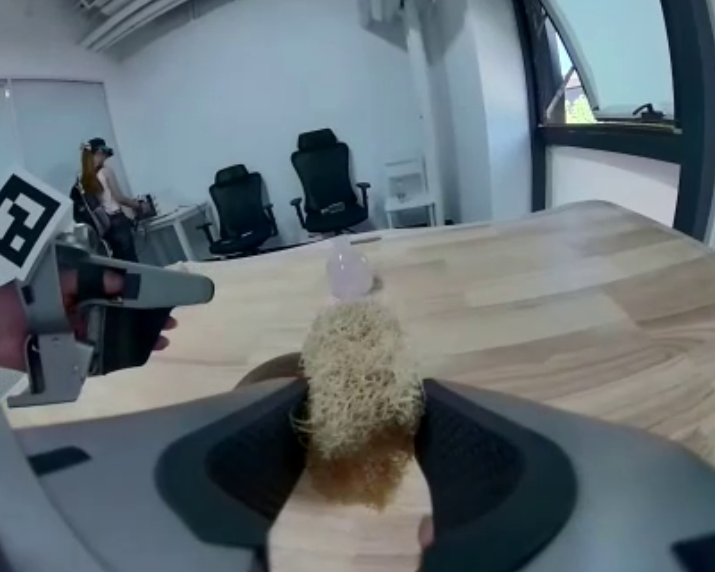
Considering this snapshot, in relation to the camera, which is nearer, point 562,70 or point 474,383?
point 474,383

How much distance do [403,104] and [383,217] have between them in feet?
3.40

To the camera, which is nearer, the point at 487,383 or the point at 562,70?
the point at 487,383

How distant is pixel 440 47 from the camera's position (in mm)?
1461

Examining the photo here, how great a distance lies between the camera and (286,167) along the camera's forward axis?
2294 millimetres

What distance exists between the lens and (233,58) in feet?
5.99

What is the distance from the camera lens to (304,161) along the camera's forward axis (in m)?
2.15

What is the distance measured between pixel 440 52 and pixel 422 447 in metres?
2.31

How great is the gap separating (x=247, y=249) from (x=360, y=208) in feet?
3.18

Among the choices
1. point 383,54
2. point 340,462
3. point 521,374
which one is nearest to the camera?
point 340,462

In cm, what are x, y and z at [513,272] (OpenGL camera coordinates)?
(24.5, 1.7, -38.6)

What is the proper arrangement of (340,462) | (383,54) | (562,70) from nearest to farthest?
(340,462) < (562,70) < (383,54)

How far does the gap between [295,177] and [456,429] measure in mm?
2560

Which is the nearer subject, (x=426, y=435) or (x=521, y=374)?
(x=426, y=435)

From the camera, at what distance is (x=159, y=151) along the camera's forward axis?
222.7 centimetres

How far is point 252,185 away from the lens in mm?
2281

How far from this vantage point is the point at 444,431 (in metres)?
0.08

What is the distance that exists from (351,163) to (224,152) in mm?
1241

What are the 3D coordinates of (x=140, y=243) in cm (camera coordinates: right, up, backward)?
(-209.5, 34.9, -217.8)

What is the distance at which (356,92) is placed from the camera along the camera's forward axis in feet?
6.45

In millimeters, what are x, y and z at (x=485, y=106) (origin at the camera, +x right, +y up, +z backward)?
(655, 901, -1105)

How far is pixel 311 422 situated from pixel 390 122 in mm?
2480

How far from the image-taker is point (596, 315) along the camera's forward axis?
0.864ft
